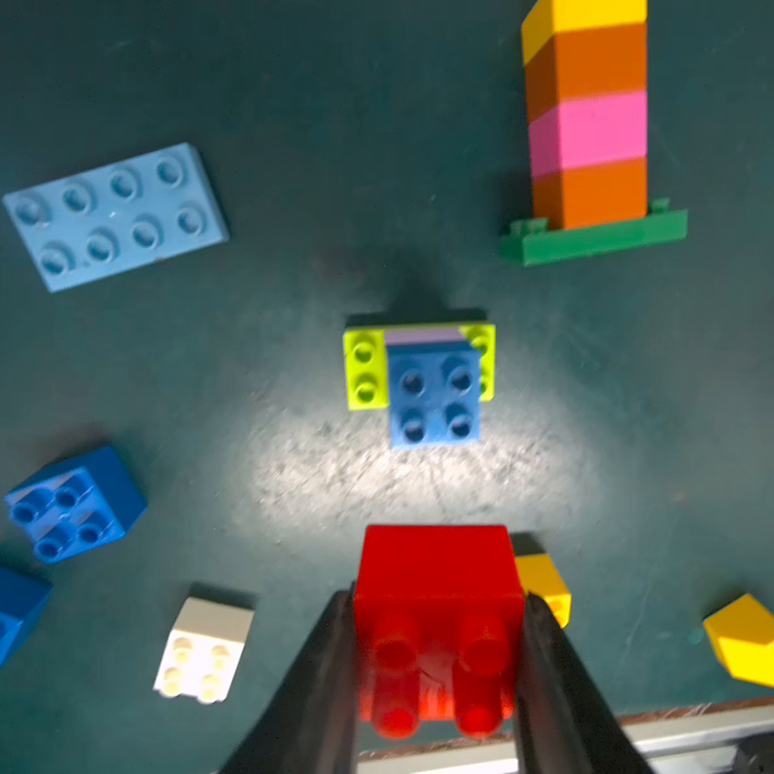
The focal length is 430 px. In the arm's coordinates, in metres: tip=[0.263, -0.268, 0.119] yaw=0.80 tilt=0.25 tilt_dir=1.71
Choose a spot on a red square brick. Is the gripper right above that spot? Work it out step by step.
Red square brick: pixel (433, 570)
Going straight down, the gripper lands at: (440, 621)
Error right in the image: about -0.003 m
Error up in the image: about 0.021 m
Image right, in the arm's axes = (cos(yaw), sin(yaw)) = (cos(0.80), sin(0.80)) = (0.697, 0.717)
Image up, in the arm's axes = (-sin(yaw), cos(yaw)) = (-0.717, 0.697)
Move = error right * image right + error up * image up = -0.003 * (0.697, 0.717) + 0.021 * (-0.717, 0.697) = (-0.017, 0.012) m
Goal = tip + move = (0.263, -0.268) + (-0.017, 0.012) = (0.246, -0.256) m
Length of the move = sqrt((-0.017)^2 + 0.012^2) = 0.021 m
Lined up (within 0.02 m)? 0.021 >= 0.02, so no
